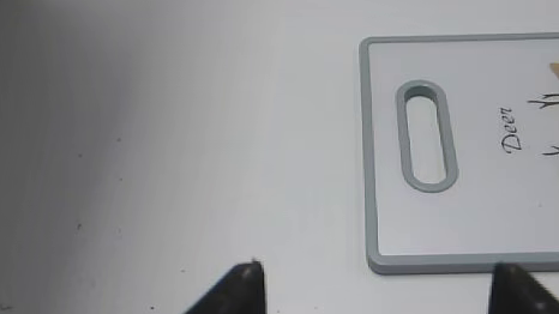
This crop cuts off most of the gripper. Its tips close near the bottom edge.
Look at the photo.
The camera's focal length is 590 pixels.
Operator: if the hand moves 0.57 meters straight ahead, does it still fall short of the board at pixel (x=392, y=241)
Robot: No
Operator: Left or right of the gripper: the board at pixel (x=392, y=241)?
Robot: Right
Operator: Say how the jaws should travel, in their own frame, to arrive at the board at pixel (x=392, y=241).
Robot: Right: 0.014 meters, down: 0.120 meters and forward: 0.241 meters
